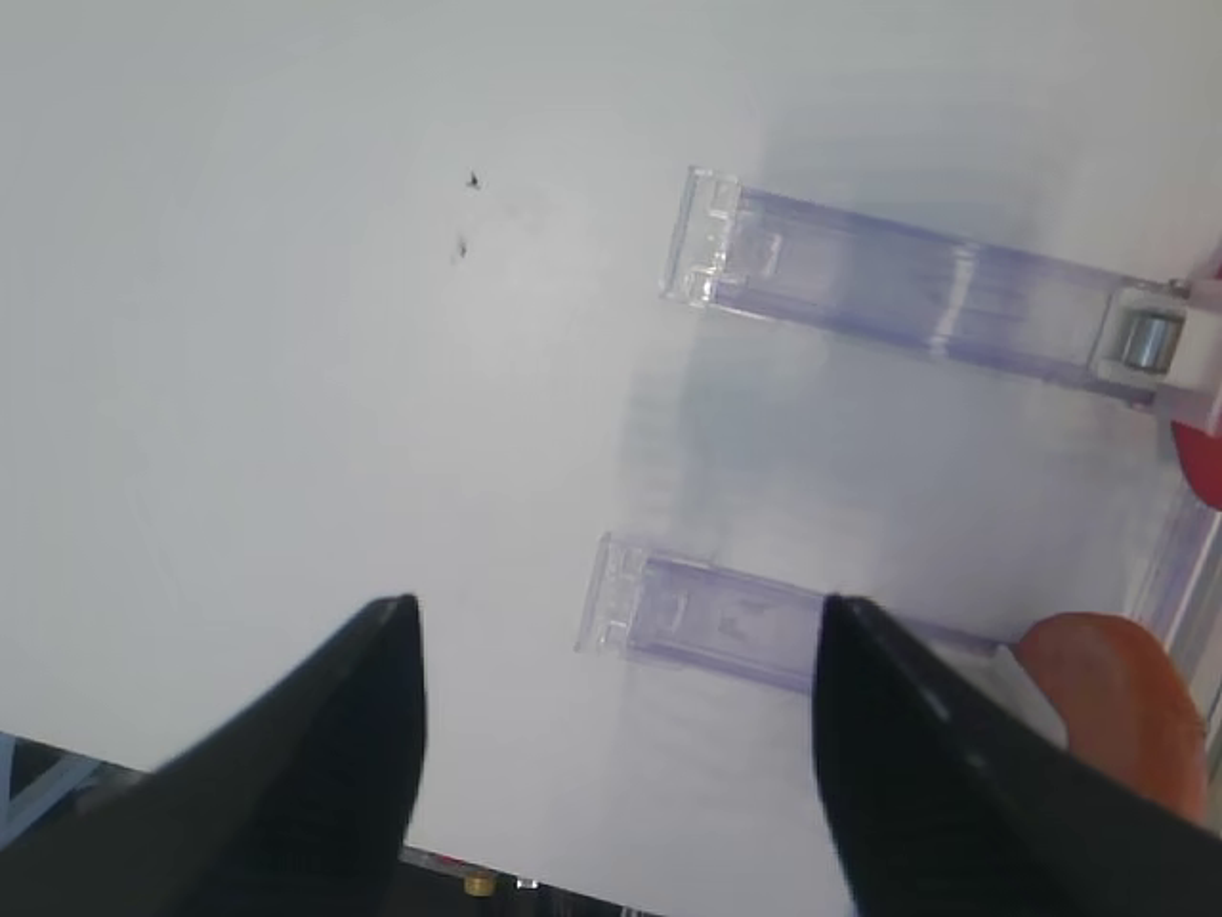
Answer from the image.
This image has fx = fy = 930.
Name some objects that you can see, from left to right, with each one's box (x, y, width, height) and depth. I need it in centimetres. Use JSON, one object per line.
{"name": "clear plastic container", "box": [579, 535, 420, 157], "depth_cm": 30.0}
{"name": "clear plastic container", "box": [664, 170, 558, 264], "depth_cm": 27.6}
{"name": "orange plastic object", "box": [1016, 613, 191, 210], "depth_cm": 21.7}

